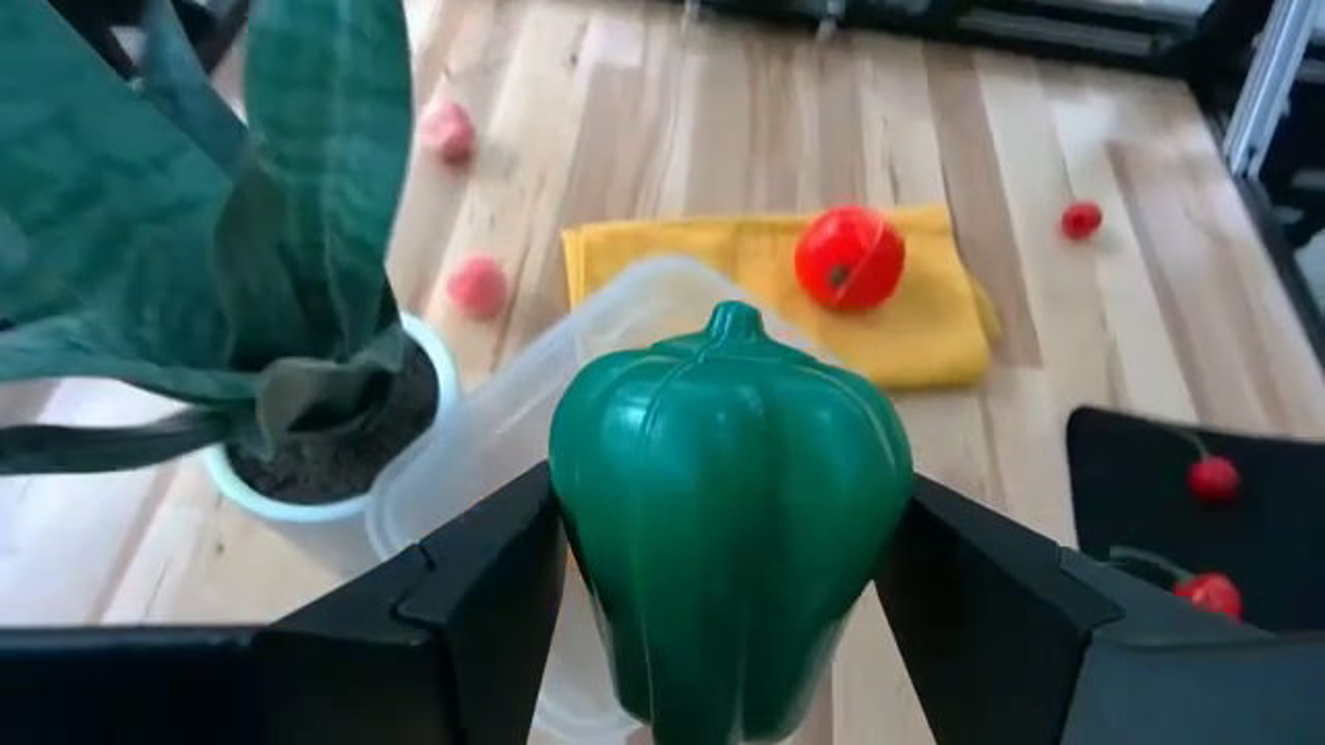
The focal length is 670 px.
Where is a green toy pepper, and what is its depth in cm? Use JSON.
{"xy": [729, 458], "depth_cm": 7.3}
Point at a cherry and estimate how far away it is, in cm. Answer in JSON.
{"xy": [1083, 216], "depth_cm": 43.9}
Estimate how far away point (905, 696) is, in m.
0.30
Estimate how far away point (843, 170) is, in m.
0.46
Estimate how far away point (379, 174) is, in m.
0.19
